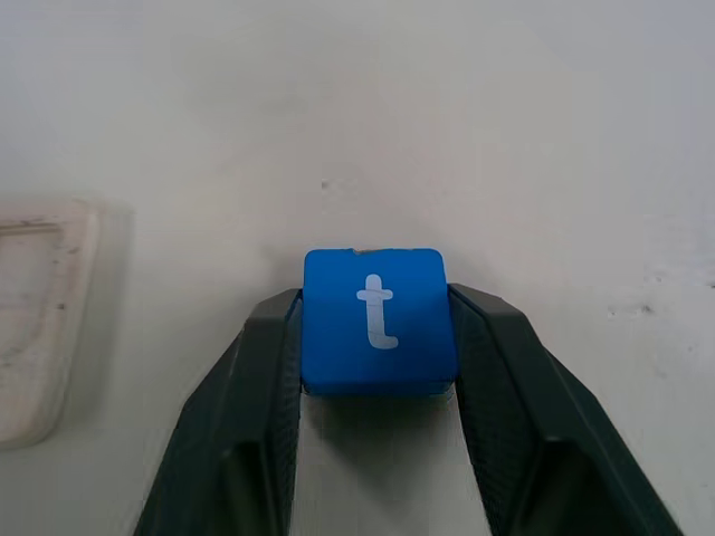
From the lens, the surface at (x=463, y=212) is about 13.0 centimeters away.
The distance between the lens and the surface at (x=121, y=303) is 11.4 centimeters.
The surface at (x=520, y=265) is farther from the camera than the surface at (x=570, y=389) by 5.6 centimeters.
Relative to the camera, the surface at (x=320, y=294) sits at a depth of 9.6 centimeters.
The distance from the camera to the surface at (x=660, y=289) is 11.7 centimeters.
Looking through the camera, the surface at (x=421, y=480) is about 9.3 centimeters away.
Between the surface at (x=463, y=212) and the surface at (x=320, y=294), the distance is 5.6 centimeters.
